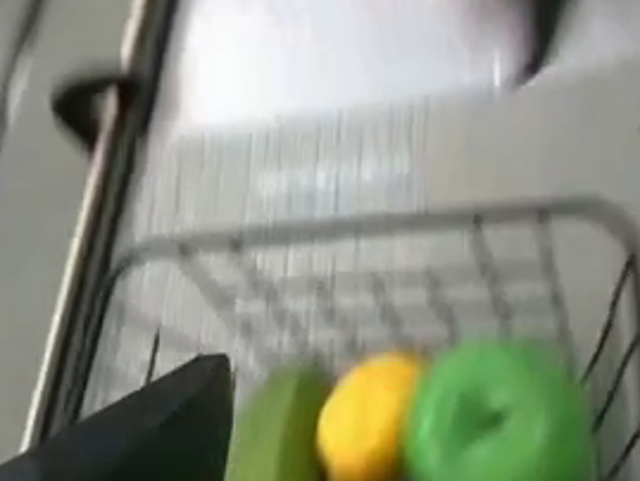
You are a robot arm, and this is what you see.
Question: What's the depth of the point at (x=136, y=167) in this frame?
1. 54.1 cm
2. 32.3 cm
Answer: 1

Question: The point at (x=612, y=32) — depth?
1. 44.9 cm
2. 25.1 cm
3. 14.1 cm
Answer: 1

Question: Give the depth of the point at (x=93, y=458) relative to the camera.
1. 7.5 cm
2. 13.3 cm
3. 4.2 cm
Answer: 1

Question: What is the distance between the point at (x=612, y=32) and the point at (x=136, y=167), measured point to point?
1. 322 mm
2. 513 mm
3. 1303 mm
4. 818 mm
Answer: 1

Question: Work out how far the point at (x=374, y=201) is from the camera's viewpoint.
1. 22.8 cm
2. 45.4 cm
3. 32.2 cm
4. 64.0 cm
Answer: 2

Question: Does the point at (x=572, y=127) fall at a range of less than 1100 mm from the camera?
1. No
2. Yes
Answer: 2

